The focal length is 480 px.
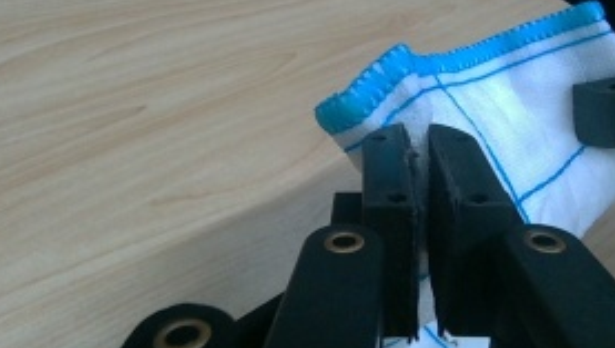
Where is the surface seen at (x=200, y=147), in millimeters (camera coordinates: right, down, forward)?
(-52, -13, 245)

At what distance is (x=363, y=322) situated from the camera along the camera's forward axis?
0.057 meters

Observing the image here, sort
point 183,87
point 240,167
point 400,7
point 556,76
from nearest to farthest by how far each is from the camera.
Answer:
point 556,76 < point 240,167 < point 183,87 < point 400,7

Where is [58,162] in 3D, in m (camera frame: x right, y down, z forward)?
(-0.110, -0.005, 0.229)

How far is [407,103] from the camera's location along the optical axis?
10.4 cm

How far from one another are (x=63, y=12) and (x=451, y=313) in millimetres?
301

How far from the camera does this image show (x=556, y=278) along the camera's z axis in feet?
0.196

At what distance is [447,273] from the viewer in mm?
77

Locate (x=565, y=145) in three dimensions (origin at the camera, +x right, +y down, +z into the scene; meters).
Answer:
(0.080, -0.009, 0.140)

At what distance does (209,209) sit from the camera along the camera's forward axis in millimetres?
223

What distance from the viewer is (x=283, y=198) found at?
232 millimetres

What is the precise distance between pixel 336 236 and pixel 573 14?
116 millimetres

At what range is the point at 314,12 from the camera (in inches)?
13.36

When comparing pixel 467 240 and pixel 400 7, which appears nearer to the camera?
pixel 467 240

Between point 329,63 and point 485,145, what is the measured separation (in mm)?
200

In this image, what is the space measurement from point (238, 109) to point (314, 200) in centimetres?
7.0

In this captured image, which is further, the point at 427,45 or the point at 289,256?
the point at 427,45

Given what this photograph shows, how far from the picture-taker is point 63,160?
230 mm

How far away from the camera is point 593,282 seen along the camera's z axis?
58mm

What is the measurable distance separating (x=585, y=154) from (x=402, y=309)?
9.9cm

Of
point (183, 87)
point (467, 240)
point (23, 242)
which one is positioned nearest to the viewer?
point (467, 240)

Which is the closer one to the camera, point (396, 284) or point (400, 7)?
point (396, 284)

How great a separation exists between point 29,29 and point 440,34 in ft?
0.861
